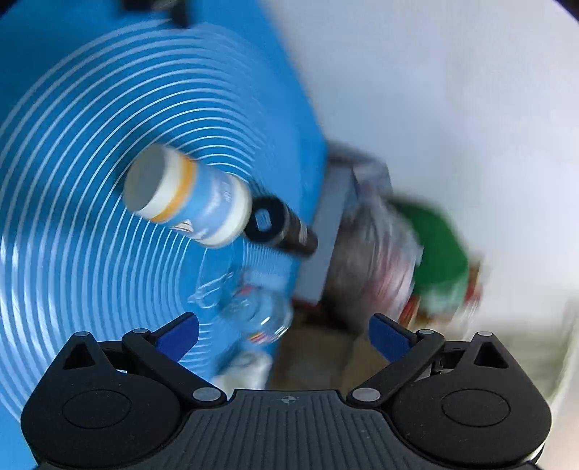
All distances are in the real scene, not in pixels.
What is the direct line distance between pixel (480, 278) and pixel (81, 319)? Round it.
140 cm
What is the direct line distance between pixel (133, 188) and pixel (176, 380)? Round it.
14 cm
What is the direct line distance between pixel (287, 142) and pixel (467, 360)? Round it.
41 cm
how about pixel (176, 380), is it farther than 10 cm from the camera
no
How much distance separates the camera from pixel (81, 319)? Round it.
15 cm
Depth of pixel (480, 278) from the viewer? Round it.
106 cm
